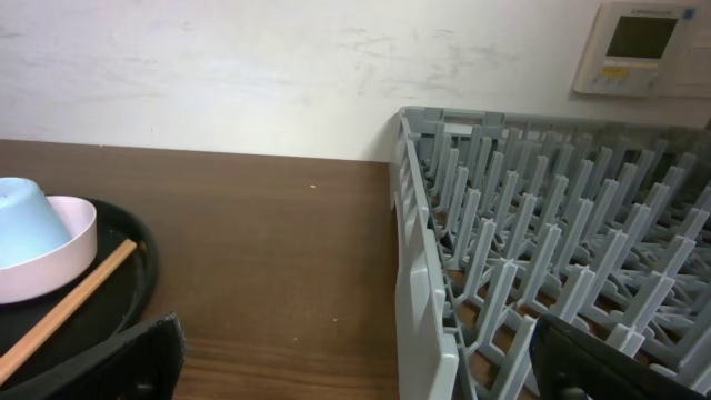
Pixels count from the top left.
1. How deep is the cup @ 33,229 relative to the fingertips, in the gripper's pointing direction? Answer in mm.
188
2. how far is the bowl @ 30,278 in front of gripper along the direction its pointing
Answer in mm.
167
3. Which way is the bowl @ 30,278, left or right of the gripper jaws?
left
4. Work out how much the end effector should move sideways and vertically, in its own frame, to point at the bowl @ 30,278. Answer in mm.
left by 266, then down by 111
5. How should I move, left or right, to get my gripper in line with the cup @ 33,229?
left
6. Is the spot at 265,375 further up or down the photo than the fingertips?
down
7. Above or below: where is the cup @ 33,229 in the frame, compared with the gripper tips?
above
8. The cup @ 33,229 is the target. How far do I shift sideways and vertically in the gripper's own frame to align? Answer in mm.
left by 269, then down by 77
